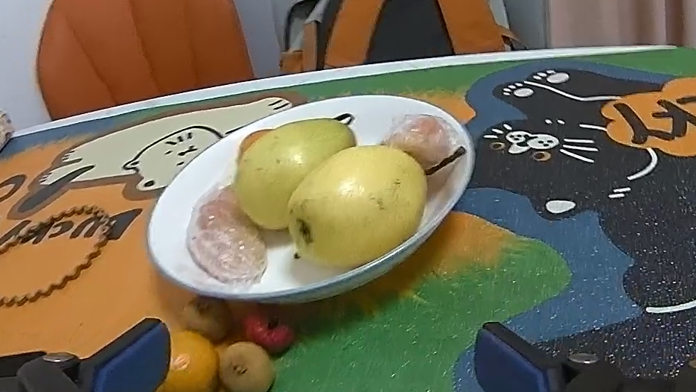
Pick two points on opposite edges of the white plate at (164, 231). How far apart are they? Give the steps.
Actual size ≈ 19.7 cm
Edges: (153, 261), (471, 142)
Size in the image = √((471 - 153)² + (261 - 142)²) = 340 px
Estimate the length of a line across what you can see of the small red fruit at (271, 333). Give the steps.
Actual size ≈ 2.7 cm
Edges: (245, 316), (289, 346)
Size in the image = √((289 - 245)² + (346 - 316)²) = 53 px
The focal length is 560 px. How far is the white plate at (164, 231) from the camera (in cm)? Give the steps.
Distance from the camera = focal length · actual size / size in the image = 560 · 19.7 / 340 = 32.4 cm
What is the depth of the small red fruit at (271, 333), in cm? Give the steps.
Distance from the camera = focal length · actual size / size in the image = 560 · 2.7 / 53 = 28.5 cm
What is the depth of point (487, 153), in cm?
37.4
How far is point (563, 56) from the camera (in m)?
0.472
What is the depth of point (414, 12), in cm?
75.3
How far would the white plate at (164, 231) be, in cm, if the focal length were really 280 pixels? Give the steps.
Distance from the camera = focal length · actual size / size in the image = 280 · 19.7 / 340 = 16.2 cm
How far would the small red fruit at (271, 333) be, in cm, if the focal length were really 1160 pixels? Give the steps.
Distance from the camera = focal length · actual size / size in the image = 1160 · 2.7 / 53 = 59.1 cm
